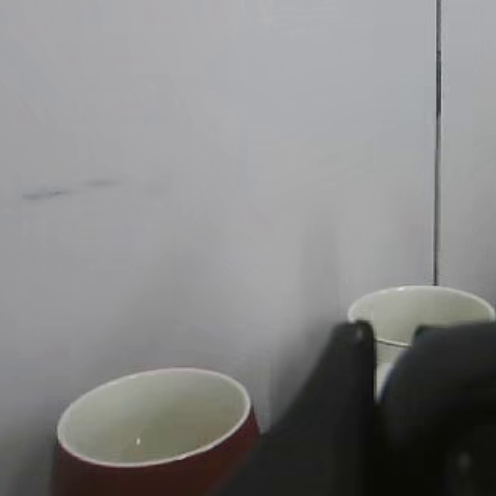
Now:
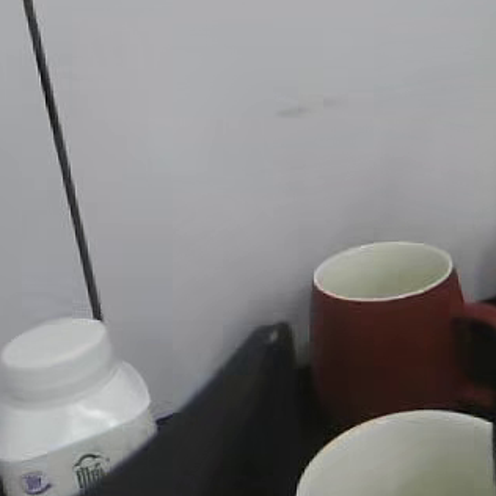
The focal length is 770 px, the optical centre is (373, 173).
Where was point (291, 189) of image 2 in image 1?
[35, 297]
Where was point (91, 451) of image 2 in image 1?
out of view
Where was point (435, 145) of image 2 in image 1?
[232, 238]
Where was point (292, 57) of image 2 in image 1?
[47, 123]
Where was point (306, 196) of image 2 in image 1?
[57, 307]
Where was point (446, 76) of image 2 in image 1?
[249, 156]
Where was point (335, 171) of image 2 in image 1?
[99, 273]
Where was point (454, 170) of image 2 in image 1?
[254, 269]
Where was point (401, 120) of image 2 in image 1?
[191, 207]
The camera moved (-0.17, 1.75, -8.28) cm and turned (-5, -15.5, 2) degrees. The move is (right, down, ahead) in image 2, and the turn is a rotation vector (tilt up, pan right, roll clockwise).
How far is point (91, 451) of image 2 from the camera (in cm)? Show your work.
Same point in image 1: out of view, so can't triangulate
Depth ≈ 28.4 cm
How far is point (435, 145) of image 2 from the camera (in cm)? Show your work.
Same point in image 1: (232, 238)
Lens distortion: small
With the camera's turn undone = (232, 238) rotated by (5, 15.5, -2) degrees = (443, 171)
Shift in y = 171 − 145 = 26 px
Pixels from centre = 171 − 173 = -2 px
Depth = (focal length × move down − pixels from centre × move ahead) / shift = (770 × 1.75 − (-2) × (-8.28)) / 26 = (1347.5 − 16.56) / 26 = 1330.94 / 26 = 51.2 cm
